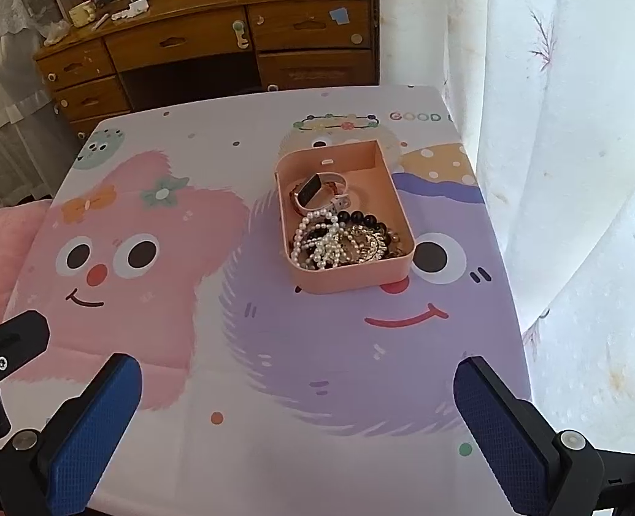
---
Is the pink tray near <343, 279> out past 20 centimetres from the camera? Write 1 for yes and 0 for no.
1
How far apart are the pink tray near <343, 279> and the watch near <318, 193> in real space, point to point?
About 14.1 centimetres, straight-line.
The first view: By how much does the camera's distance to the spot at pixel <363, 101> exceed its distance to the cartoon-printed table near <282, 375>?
Around 24.6 centimetres, I think.
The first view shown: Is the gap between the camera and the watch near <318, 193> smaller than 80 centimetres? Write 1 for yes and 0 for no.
1
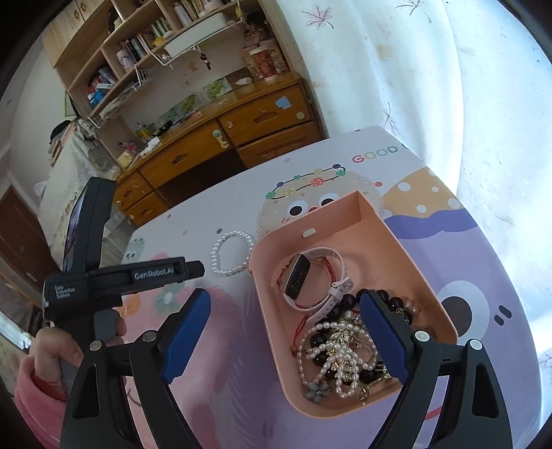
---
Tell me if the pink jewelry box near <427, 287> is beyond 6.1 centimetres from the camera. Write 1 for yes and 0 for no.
1
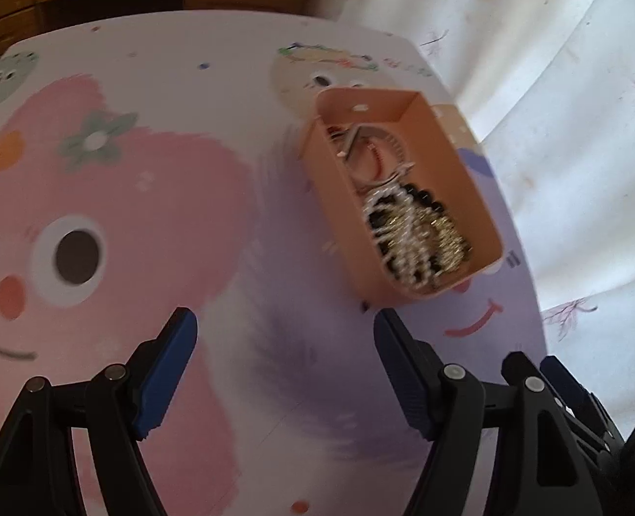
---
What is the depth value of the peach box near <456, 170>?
25.0 centimetres.
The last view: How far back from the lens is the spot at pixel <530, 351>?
Around 26.4 centimetres.
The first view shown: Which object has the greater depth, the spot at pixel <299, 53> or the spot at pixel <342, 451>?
the spot at pixel <299, 53>
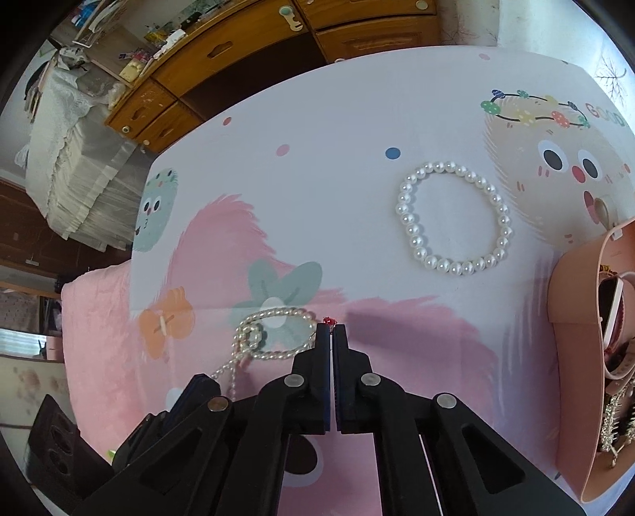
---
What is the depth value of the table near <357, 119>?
17.5 centimetres or so.
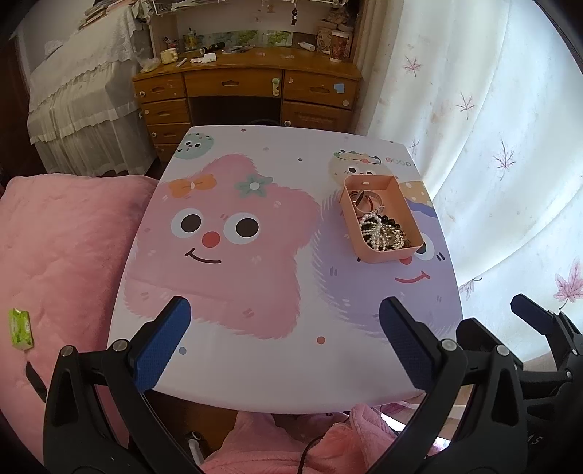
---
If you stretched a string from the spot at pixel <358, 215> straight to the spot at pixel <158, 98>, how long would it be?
121.3 centimetres or so.
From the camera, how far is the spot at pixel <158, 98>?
It's roughly 94.2 centimetres from the lens.
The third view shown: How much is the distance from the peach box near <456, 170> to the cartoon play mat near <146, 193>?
Straight line: 26.4 centimetres.
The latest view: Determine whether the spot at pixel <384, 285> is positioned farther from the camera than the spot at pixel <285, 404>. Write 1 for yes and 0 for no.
1
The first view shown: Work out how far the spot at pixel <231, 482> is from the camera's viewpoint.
About 29.6 centimetres from the camera.
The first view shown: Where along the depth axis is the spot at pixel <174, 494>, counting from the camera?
That's 28.9 centimetres.
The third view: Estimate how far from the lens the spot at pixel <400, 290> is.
Around 18.0 centimetres.
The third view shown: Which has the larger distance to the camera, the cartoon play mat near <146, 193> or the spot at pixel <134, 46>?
The spot at pixel <134, 46> is further.
